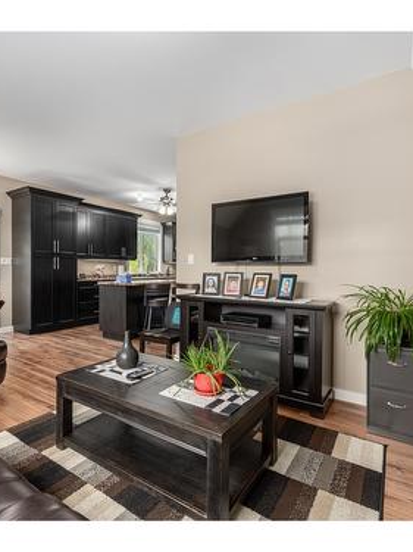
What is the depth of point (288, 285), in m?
2.670
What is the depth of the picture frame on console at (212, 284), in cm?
308.7
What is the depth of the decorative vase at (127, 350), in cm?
188.9
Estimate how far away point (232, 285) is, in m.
2.963
